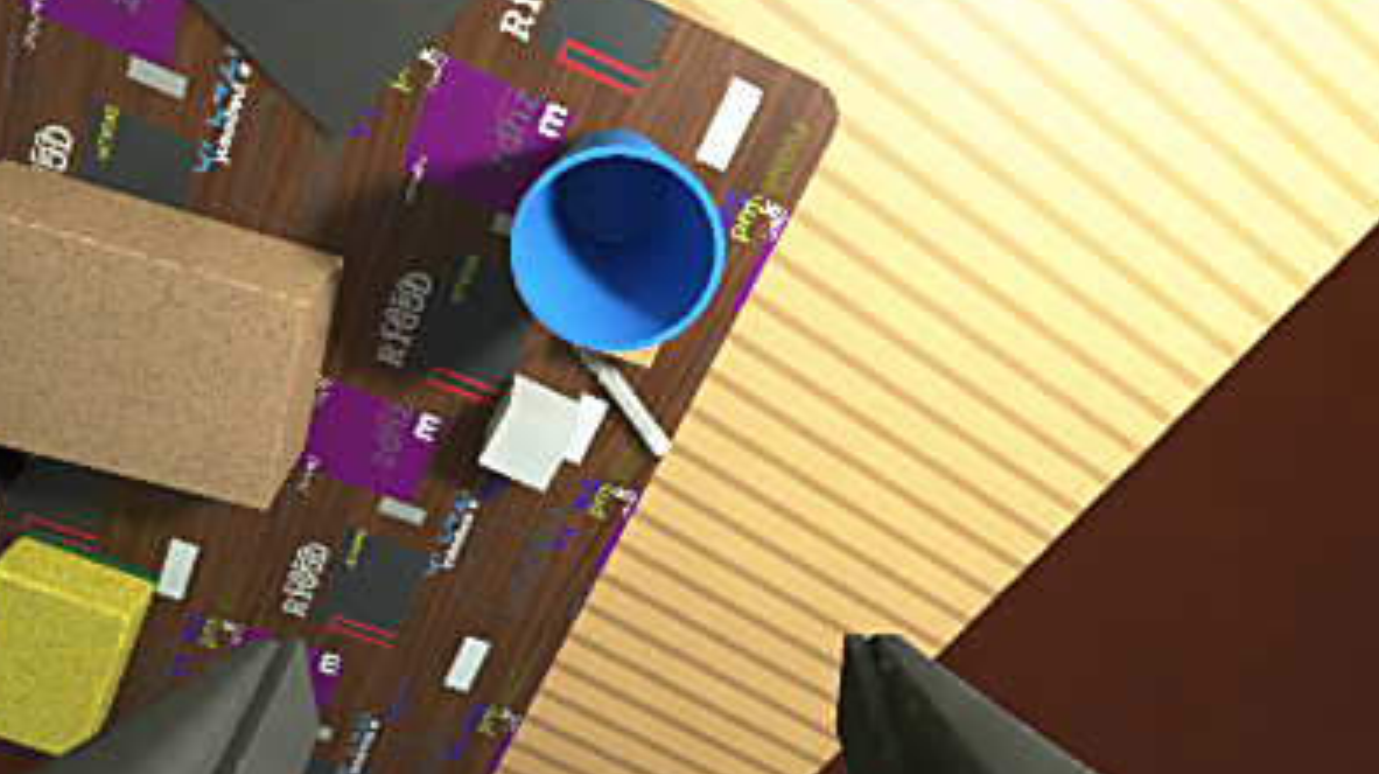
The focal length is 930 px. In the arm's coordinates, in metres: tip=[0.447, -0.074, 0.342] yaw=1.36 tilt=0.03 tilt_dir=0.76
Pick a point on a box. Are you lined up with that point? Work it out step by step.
Box: at (117, 330)
Going straight down, the gripper lands at: (593, 142)
Gap right in the picture ≈ -0.196 m
Gap up in the picture ≈ -0.063 m
Picture right, in the arm's axes = (cos(yaw), sin(yaw)) = (cos(1.36), sin(1.36)) = (0.209, 0.978)
Picture up, in the arm's axes = (-sin(yaw), cos(yaw)) = (-0.978, 0.209)
Move = gap right * picture right + gap up * picture up = -0.196 * (0.209, 0.978) + (-0.063) * (-0.978, 0.209) = (0.021, -0.205) m
Target = tip + move = (0.447, -0.074) + (0.021, -0.205) = (0.468, -0.279) m
Distance to move = sqrt(0.021^2 + (-0.205)^2) = 0.206 m
Lined up (within 0.02 m)? 0.206 >= 0.02, so no
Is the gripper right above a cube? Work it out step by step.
Cube: at (530, 432)
Going straight down, the gripper lands at: (593, 142)
Gap right in the picture ≈ -0.033 m
Gap up in the picture ≈ -0.129 m
Picture right, in the arm's axes = (cos(yaw), sin(yaw)) = (cos(1.36), sin(1.36)) = (0.209, 0.978)
Picture up, in the arm's axes = (-sin(yaw), cos(yaw)) = (-0.978, 0.209)
Move = gap right * picture right + gap up * picture up = -0.033 * (0.209, 0.978) + (-0.129) * (-0.978, 0.209) = (0.119, -0.059) m
Target = tip + move = (0.447, -0.074) + (0.119, -0.059) = (0.566, -0.133) m
Distance to move = sqrt(0.119^2 + (-0.059)^2) = 0.133 m
Lined up (within 0.02 m)? 0.133 >= 0.02, so no
